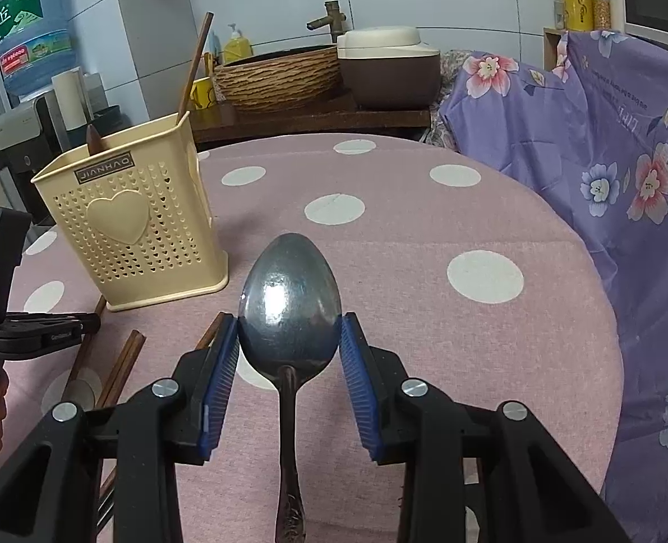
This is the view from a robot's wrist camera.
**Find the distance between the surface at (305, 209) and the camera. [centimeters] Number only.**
40.3

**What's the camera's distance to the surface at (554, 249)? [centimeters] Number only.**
29.4

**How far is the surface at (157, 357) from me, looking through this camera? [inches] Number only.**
9.8

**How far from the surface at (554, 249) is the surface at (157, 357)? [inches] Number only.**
14.8

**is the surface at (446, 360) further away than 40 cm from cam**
no

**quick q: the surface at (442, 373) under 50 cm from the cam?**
yes

